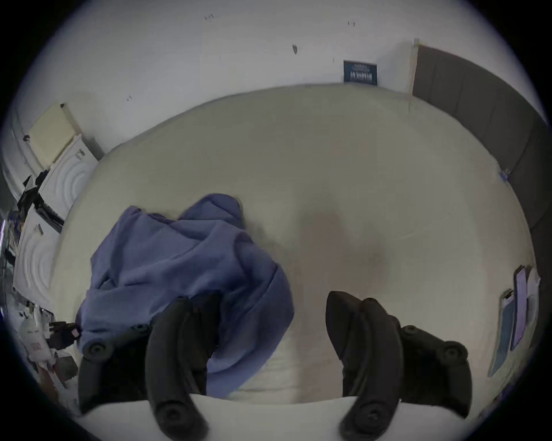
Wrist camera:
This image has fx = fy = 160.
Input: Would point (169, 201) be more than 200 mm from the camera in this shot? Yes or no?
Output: Yes
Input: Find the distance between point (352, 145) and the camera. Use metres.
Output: 0.238 m
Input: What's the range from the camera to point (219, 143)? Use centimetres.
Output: 31.3 cm
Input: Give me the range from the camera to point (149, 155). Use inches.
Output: 15.6 in
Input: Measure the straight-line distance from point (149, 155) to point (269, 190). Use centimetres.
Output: 46.8 cm
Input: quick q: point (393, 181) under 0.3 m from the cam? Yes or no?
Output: Yes
